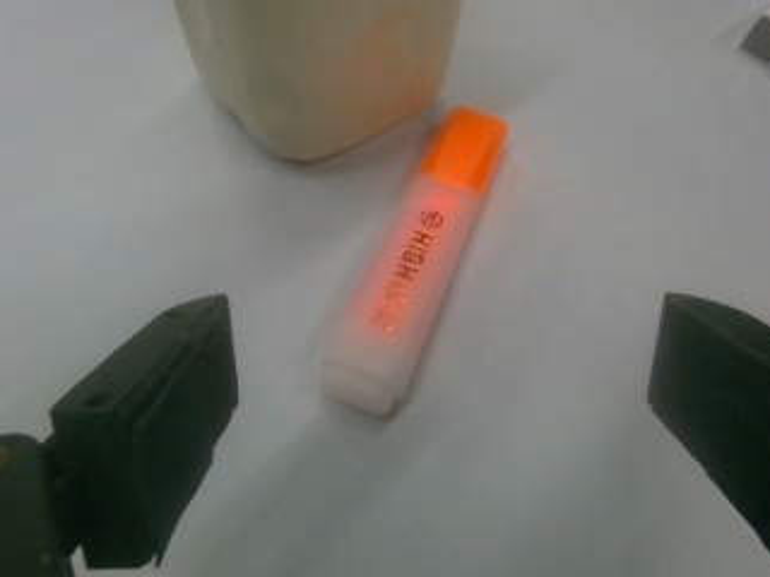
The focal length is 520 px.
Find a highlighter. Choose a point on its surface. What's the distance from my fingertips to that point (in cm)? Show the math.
Where the fingertips would meet: pixel (440, 318), depth ~ 11.2 cm
Highlighter: pixel (412, 263), depth ~ 15.7 cm
Forward = object depth - fingertip depth = 15.7 - 11.2 = 4.5 cm
Right of the fingertips ~ -0.4 cm
Down from the fingertips ~ -1.4 cm
Straight-line distance = sqrt(forward**2 + right**2 + down**2) = sqrt(4.5**2 + (-0.4)**2 + (-1.4)**2) = 4.7 cm
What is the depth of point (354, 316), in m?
0.15
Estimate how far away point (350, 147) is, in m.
0.20
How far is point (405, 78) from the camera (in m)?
0.18
